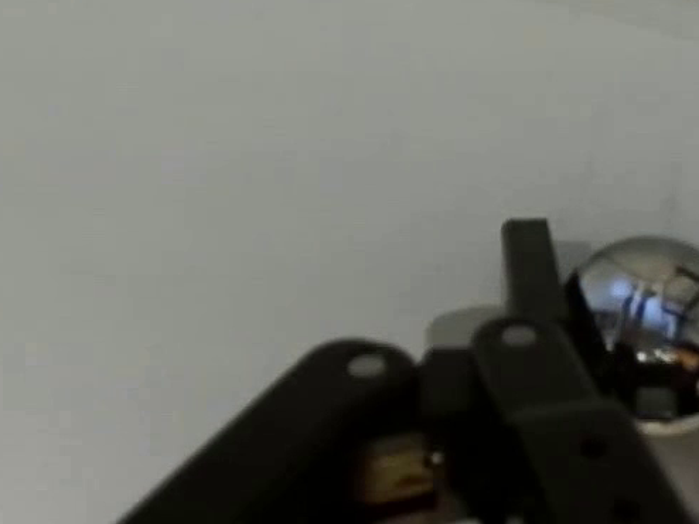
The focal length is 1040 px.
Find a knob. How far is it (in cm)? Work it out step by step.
Position in the image: (662, 320)
Edge pixels: (619, 241), (698, 413)
Apparent size = √((698 − 619)² + (413 − 241)²) = 189 px
Real size ≈ 2.9 cm
Distance from the camera = focal length × real size ÷ apparent size = 1040 × 2.9 ÷ 189 = 16.0 cm
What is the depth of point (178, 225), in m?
0.20
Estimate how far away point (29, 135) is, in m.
0.20
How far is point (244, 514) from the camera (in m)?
0.09
